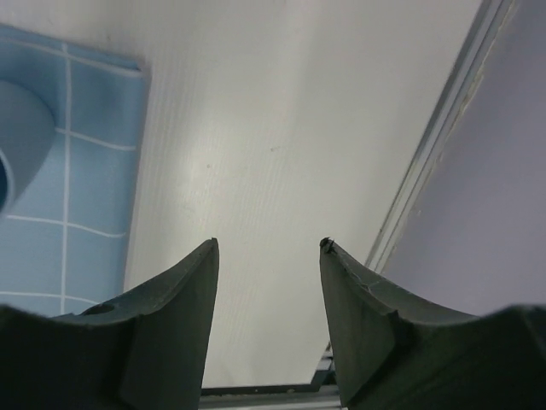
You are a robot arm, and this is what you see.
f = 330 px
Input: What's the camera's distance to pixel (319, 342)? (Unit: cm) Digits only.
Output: 44.7
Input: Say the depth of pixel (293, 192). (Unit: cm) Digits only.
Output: 32.9
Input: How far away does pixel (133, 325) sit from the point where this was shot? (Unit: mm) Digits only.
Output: 57
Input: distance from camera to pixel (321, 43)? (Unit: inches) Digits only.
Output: 10.7
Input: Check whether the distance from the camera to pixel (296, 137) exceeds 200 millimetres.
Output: yes
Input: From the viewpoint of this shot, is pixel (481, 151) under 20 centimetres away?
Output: no
